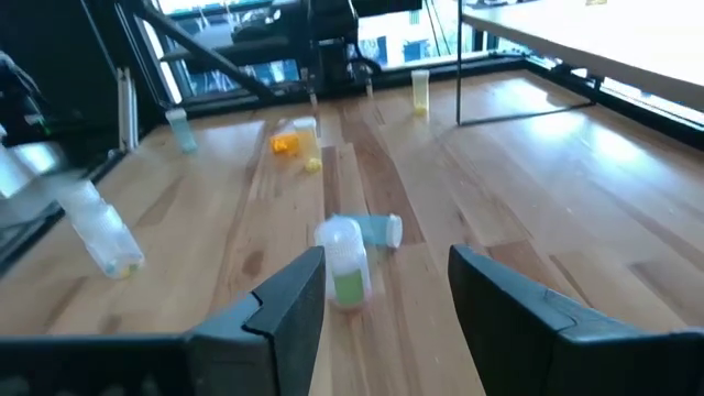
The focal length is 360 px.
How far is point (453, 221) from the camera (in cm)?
33.0
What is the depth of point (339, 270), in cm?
23.7
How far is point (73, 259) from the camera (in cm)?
35.2
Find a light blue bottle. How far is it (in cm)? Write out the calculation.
Location: (382, 227)
Edge pixels: (369, 215), (369, 243)
Apparent size = 243 − 215 = 28 px
Physical size ≈ 2.5 cm
Depth = focal length × physical size / apparent size = 360 × 2.5 / 28 = 32.1 cm
